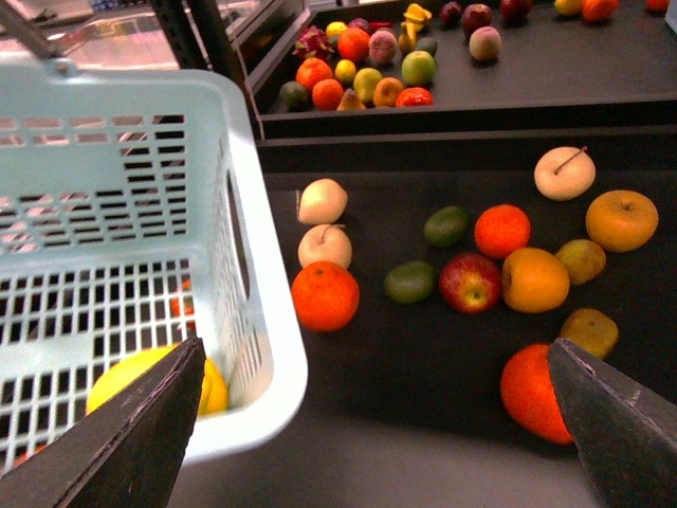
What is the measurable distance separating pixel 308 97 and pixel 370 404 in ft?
2.984

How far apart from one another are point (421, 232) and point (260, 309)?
51.8 centimetres

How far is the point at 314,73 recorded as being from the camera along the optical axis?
1198 millimetres

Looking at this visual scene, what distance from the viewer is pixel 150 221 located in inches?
16.21

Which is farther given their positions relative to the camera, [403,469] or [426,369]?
[426,369]

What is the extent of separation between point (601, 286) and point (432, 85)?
2.497 feet

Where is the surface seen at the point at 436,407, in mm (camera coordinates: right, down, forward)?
(118, 179, 505)

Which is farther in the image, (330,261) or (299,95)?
(299,95)

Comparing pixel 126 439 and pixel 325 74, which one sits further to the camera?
pixel 325 74

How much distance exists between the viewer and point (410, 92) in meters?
1.002

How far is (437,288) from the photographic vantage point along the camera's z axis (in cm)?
62.5

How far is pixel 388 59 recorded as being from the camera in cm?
125.7

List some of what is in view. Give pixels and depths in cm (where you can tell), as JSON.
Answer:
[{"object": "lemon", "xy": [125, 378]}, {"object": "basket", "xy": [116, 201], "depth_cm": 37.6}]

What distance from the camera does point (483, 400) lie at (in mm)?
499

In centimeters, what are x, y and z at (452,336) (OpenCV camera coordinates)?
(15.4, 10.4, 56.8)

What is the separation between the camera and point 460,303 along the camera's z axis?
1.858 feet

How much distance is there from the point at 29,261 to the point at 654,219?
76.5 centimetres

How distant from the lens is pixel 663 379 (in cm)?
48.3
